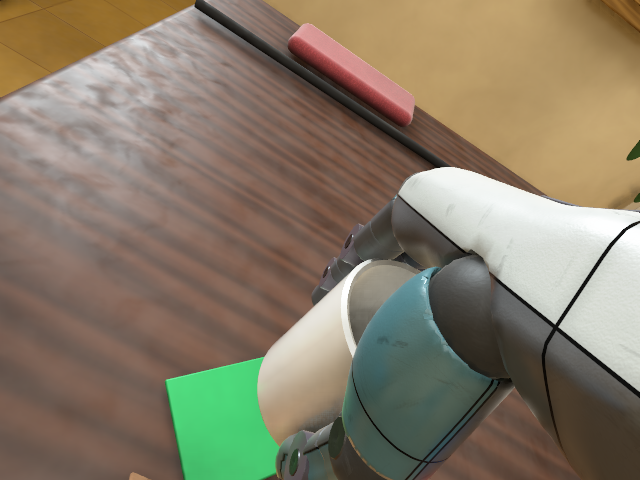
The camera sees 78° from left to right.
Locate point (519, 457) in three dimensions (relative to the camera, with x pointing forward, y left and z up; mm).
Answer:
(387, -194, -212)

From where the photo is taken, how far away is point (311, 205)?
0.46 metres

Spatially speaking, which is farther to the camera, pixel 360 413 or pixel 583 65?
pixel 583 65

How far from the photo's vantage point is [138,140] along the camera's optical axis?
39.1 cm

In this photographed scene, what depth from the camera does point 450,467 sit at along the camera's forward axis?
0.34 m

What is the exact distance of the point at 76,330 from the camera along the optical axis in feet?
0.87

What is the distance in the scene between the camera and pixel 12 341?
245mm

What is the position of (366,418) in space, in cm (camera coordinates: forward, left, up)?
(10.7, -1.2, -4.8)

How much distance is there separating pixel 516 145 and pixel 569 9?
758 millimetres

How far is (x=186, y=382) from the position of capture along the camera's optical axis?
0.905 feet

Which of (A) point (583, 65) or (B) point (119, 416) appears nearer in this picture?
(B) point (119, 416)

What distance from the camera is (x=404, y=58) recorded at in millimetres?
2326

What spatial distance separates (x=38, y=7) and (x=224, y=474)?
1961 millimetres

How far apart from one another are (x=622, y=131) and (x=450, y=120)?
0.96 metres

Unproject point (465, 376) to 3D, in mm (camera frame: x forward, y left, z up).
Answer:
(91, -33, -31)

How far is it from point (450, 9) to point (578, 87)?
0.84 m

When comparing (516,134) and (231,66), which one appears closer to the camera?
(231,66)

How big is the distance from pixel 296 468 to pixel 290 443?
22 millimetres

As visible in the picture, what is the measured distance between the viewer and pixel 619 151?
2.39m

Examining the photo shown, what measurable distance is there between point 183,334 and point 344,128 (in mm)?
413

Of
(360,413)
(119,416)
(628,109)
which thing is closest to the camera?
(360,413)

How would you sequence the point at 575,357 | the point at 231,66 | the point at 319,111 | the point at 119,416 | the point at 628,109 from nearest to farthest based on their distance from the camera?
the point at 575,357 < the point at 119,416 < the point at 231,66 < the point at 319,111 < the point at 628,109

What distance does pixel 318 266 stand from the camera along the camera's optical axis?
1.339ft
